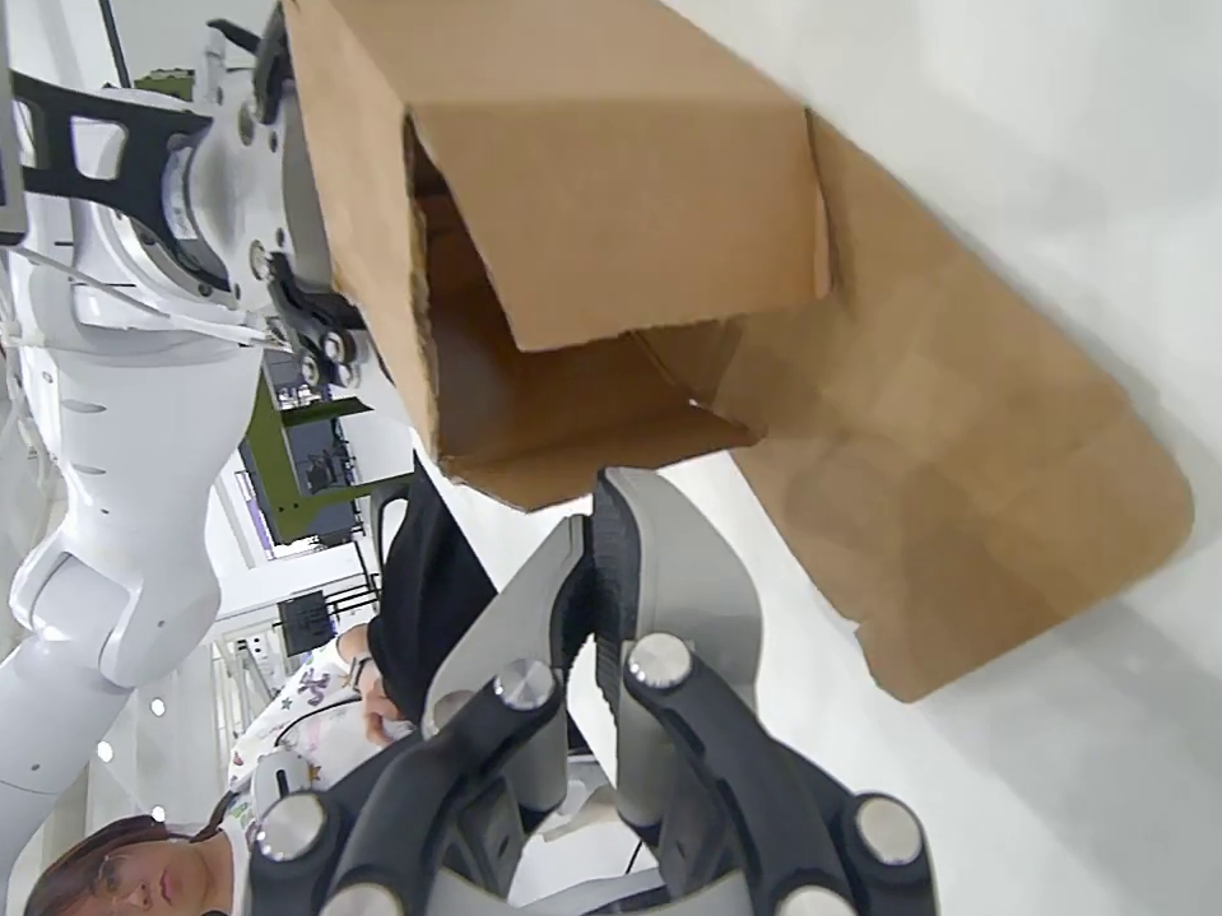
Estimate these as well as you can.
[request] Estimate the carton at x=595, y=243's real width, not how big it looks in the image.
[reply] 9.4 cm
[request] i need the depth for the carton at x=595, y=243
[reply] 10.1 cm
